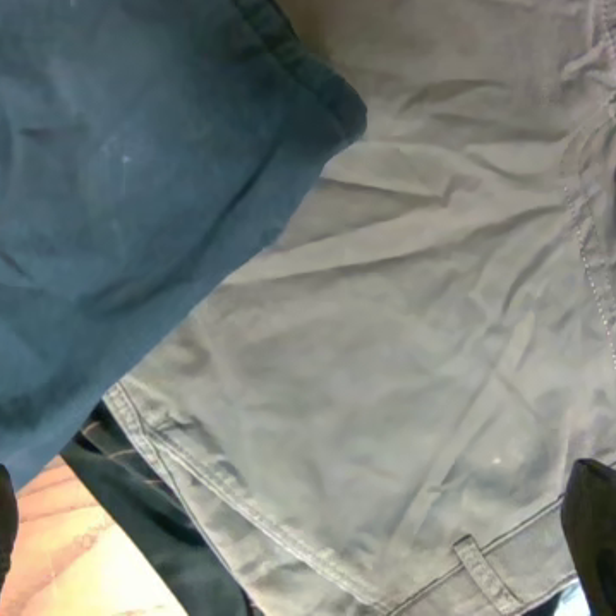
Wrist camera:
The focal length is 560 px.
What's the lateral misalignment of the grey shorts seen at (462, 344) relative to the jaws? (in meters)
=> right: 0.081
